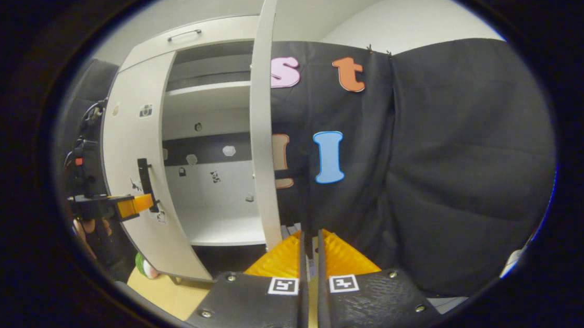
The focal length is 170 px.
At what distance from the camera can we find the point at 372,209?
971 millimetres

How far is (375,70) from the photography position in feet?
2.465

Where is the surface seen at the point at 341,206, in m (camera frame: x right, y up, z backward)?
(0.284, -0.284, -0.903)

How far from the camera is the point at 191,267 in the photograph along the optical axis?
0.339m

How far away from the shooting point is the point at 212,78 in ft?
1.687

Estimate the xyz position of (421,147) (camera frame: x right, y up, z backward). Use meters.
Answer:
(0.624, 0.091, -0.629)

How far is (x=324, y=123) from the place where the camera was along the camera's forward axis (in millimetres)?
818

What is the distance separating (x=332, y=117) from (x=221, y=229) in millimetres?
758

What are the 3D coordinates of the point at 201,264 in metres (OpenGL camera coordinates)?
(-0.276, -0.332, -0.349)

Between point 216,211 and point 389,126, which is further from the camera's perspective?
point 389,126

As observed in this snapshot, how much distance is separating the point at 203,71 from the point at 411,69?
3.367ft

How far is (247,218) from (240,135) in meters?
0.332

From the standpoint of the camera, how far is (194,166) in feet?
1.821

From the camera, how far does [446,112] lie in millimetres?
460

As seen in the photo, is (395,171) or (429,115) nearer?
(429,115)

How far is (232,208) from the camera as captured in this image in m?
0.583

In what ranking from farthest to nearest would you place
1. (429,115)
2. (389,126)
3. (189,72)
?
(389,126)
(429,115)
(189,72)

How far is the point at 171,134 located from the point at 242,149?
1.010 feet

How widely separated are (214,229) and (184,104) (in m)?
0.433

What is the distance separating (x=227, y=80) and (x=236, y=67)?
0.071 metres

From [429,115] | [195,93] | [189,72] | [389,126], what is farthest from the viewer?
[389,126]

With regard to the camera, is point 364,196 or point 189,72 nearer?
point 189,72

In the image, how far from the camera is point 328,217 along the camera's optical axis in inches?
36.08
